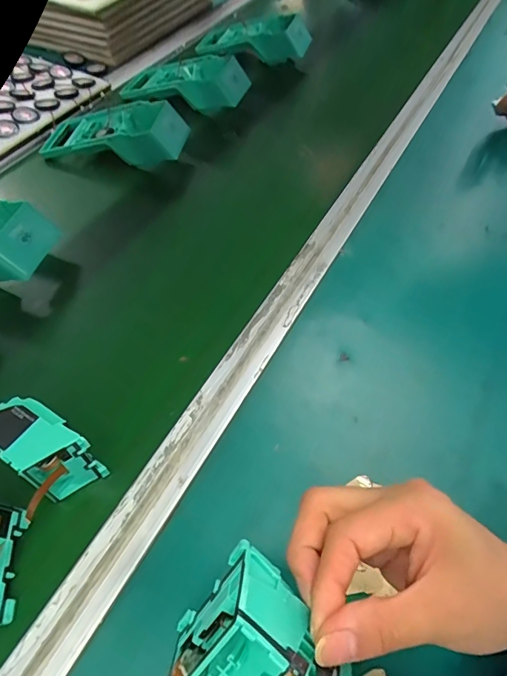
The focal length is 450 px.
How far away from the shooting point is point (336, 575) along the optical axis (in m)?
0.193

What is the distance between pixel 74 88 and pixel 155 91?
0.121 m

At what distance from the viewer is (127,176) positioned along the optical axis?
0.601 metres

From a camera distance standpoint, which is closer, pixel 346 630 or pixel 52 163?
pixel 346 630

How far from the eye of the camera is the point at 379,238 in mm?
522

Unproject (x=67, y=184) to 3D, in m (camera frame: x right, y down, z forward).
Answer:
(-0.248, -0.206, 0.605)

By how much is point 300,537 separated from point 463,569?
0.233 feet

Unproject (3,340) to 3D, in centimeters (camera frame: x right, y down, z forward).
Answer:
(-23.9, 0.2, 43.2)

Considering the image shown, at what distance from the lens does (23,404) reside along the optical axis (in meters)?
0.314

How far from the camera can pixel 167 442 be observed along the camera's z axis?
14.55 inches

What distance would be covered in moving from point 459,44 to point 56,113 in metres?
0.677

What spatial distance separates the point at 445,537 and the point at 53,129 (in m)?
0.661

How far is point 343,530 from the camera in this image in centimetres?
20.1

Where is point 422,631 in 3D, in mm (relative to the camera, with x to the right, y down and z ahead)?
(69, 119, 183)

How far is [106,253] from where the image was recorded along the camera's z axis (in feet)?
2.190

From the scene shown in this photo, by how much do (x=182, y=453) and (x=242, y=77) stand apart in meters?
0.537

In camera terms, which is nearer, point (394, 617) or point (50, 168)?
point (394, 617)

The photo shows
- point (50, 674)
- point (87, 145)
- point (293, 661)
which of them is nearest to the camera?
point (293, 661)

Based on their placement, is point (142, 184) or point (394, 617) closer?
point (394, 617)

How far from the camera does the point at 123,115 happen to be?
611mm

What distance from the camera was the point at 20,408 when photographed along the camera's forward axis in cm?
31.0

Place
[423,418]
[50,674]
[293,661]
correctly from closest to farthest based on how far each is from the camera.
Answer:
[293,661] → [50,674] → [423,418]

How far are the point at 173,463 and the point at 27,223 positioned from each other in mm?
290
